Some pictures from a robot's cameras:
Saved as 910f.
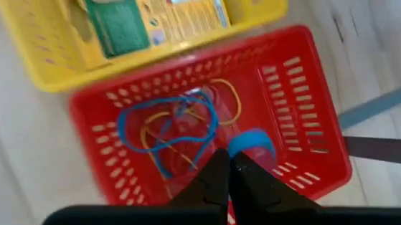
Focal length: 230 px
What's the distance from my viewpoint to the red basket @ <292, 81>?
17.4cm
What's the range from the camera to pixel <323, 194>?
15.1cm
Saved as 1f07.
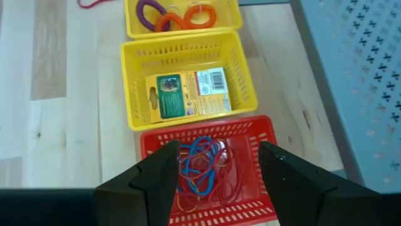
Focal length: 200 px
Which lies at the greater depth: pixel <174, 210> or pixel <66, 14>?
Pixel <66, 14>
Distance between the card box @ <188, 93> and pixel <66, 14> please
23.4cm
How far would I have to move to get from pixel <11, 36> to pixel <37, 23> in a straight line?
4.1cm
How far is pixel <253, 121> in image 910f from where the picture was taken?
19.8cm
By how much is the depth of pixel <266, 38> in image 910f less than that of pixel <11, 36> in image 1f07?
15.1cm
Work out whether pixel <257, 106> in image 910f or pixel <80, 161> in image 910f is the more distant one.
Pixel <257, 106> in image 910f
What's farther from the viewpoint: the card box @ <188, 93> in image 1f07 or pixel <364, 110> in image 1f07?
The card box @ <188, 93> in image 1f07
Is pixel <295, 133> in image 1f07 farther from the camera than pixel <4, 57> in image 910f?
Yep
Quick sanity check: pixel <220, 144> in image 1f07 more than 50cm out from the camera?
Nope
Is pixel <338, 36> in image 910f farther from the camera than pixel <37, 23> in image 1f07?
Nope
